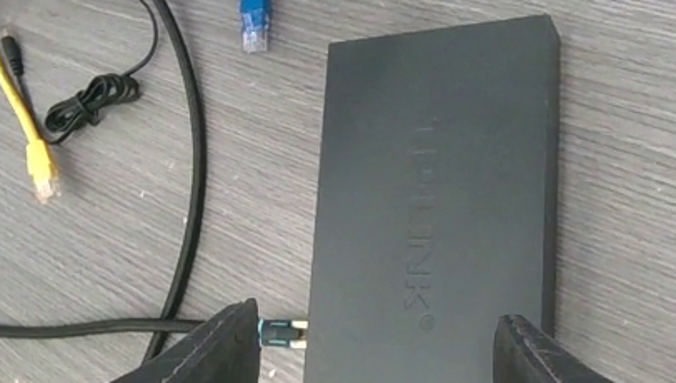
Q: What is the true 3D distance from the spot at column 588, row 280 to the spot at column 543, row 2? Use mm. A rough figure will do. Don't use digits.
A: one hundred twenty-three millimetres
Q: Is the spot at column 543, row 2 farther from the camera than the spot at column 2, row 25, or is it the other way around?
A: the spot at column 2, row 25
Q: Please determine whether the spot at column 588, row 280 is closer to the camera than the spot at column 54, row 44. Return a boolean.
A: true
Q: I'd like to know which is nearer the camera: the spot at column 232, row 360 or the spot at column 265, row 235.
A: the spot at column 232, row 360
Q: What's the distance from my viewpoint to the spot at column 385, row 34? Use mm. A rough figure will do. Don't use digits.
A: three hundred seventeen millimetres
